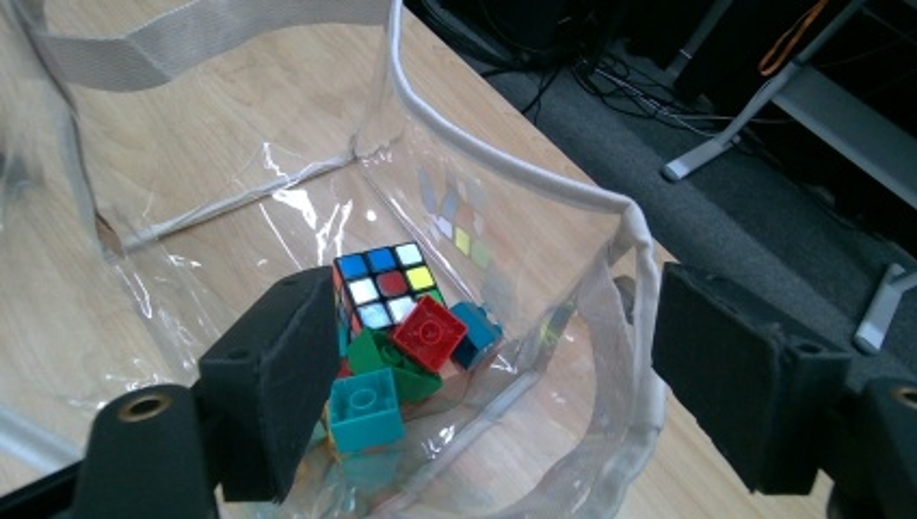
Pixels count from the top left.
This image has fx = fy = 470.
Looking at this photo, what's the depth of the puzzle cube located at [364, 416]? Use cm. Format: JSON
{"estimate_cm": 21.4}
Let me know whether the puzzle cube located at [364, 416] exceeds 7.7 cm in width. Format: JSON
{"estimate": false}
